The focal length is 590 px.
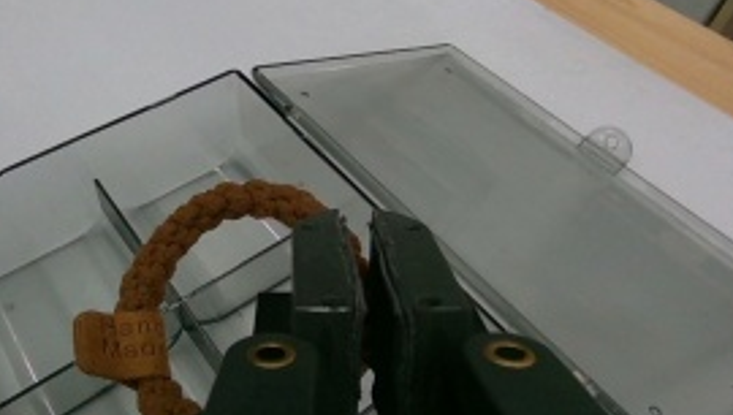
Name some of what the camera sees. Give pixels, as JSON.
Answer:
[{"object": "clear smoked-plastic compartment box", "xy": [23, 286]}, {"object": "braided brown bracelet", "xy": [185, 253]}]

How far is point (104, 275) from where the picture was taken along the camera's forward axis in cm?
19.9

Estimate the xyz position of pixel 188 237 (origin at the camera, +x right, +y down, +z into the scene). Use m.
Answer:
(-0.030, 0.005, 0.097)

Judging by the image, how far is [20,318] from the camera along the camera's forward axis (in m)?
0.19

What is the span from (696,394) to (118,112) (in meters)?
0.24

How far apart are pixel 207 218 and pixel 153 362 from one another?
26 mm

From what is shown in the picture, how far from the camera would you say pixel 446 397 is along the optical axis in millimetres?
76

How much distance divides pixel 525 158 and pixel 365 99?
0.07m

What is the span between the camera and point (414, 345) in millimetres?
74

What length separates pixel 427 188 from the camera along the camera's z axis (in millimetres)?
241

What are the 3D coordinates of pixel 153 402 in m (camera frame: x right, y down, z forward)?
(-0.031, 0.028, 0.082)

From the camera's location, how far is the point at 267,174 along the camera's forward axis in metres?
0.23

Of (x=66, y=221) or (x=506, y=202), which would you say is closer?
(x=66, y=221)

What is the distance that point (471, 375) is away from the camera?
0.221ft

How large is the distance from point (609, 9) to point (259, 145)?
10.29 inches

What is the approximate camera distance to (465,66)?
0.29 meters

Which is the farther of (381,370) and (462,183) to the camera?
(462,183)

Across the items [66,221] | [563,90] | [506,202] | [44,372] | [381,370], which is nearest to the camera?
[381,370]
